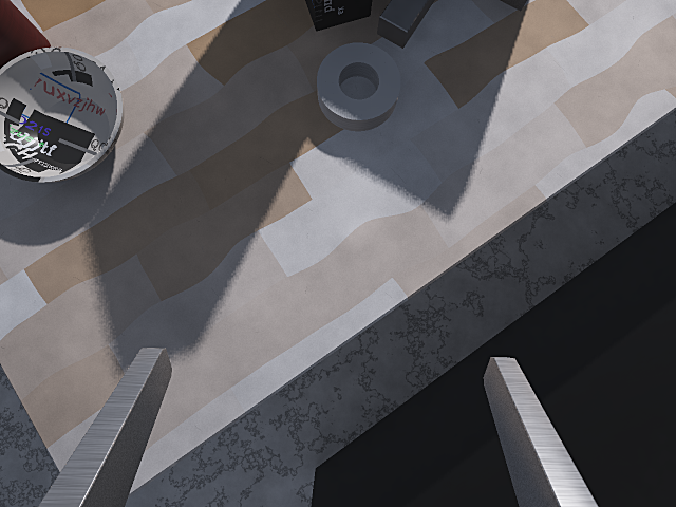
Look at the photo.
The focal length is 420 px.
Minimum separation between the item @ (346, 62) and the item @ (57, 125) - 14.6 cm
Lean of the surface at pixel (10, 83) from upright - 28°
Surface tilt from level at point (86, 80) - 48°
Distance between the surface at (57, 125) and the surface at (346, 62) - 23.8 cm
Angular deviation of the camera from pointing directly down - 9°
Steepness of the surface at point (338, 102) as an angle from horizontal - 0°
